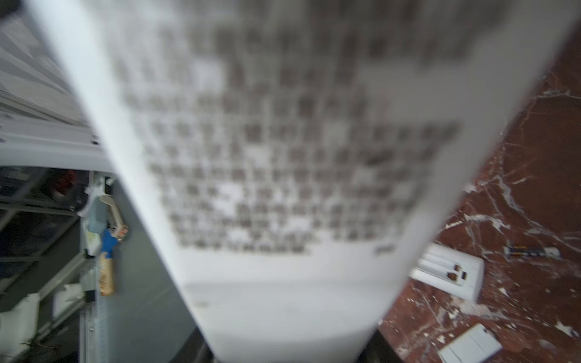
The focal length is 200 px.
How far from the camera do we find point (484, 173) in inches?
10.52

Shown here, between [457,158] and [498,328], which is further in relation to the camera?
[498,328]

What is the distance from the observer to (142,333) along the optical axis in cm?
46.1

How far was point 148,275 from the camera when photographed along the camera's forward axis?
49.8 centimetres

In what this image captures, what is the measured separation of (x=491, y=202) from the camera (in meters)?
0.26

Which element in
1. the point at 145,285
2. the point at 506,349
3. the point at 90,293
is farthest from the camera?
the point at 90,293

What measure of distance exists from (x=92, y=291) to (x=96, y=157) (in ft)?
1.61

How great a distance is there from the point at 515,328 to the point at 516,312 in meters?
0.01

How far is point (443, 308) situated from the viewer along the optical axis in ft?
0.83

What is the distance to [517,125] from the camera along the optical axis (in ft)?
0.87

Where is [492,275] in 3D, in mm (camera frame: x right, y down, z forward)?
(249, 102, 242)

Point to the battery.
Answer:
[531, 251]

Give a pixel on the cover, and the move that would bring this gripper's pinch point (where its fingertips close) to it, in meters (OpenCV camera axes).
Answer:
(471, 345), offset (0.218, 0.124, 0.140)

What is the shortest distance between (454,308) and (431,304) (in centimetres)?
2.2

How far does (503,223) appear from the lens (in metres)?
0.25

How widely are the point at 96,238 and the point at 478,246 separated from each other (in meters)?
0.88

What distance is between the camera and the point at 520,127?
26.3 cm

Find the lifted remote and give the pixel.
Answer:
(267, 158)

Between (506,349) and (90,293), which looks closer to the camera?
(506,349)

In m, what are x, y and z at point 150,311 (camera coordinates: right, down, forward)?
(-0.302, 0.275, 0.467)
